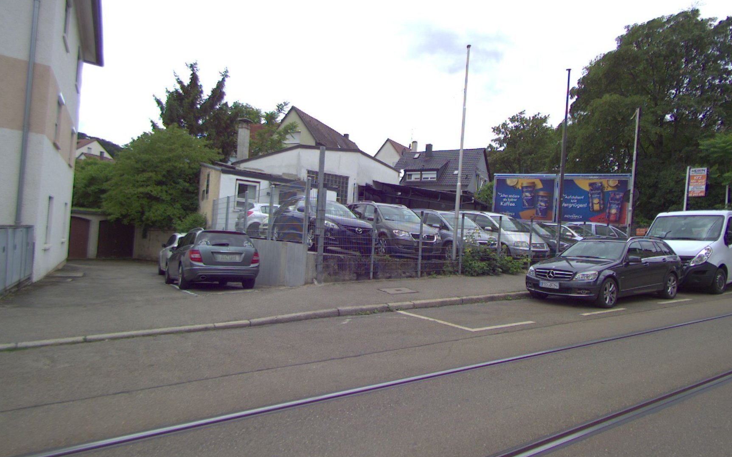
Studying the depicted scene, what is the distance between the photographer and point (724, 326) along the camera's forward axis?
22.4ft

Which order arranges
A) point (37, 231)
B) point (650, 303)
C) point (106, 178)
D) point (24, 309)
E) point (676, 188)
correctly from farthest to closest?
point (676, 188) > point (106, 178) > point (37, 231) > point (650, 303) > point (24, 309)

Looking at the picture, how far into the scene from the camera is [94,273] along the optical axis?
13.8 meters

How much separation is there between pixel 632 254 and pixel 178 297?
954 cm

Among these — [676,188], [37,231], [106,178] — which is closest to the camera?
[37,231]

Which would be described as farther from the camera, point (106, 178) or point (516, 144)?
point (516, 144)

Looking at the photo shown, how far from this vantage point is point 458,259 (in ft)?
39.7

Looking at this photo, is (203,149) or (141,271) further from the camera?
(203,149)

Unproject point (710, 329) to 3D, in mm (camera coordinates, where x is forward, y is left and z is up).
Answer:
(6627, -5355, -1509)

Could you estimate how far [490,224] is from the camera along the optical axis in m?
12.7

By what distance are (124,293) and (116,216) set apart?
17.8 meters

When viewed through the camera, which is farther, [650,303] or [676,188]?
[676,188]

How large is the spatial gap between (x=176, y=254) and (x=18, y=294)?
9.28 ft

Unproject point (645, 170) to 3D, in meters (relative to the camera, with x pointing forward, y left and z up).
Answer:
(25.65, -16.85, 3.39)

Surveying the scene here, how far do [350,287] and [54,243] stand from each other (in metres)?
12.1

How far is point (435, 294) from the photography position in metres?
8.97

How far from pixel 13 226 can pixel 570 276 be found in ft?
37.5

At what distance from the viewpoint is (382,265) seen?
10.8 meters

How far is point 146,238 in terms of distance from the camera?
24.1 m

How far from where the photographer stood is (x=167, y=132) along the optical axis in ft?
72.9

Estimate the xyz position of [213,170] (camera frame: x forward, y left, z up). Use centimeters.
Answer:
(1913, 704, 258)

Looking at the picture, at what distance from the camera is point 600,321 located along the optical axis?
7.03m

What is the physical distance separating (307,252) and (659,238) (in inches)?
397
